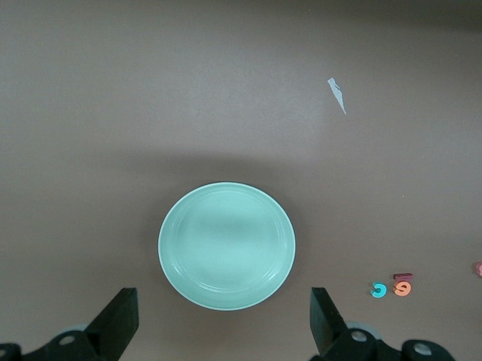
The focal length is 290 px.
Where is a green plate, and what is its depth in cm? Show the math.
Pixel: (227, 236)
Edge pixels: (158, 246), (294, 246)
Size in the image = 294 - 158 = 136 px
Real size ≈ 19.7 cm
Depth = focal length · real size / size in the image = 290 · 19.7 / 136 = 42.0 cm
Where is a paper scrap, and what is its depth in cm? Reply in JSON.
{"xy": [335, 88], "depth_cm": 41.2}
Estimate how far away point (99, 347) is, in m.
0.111
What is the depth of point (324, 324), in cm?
12.3
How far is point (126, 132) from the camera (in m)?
0.412
